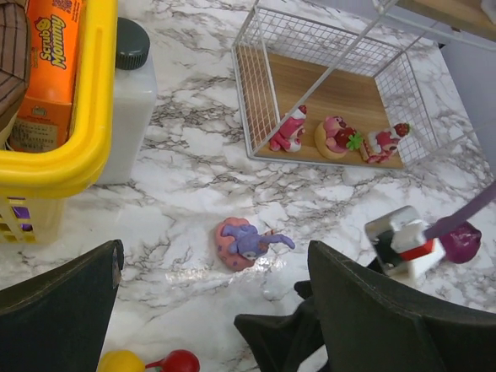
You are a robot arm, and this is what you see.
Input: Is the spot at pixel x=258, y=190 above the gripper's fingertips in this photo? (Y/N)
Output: Y
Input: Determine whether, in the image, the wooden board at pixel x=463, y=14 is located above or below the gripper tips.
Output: above
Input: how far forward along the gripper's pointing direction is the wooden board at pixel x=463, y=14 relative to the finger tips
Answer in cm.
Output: 23.0
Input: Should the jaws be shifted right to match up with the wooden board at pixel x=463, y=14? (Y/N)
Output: Y
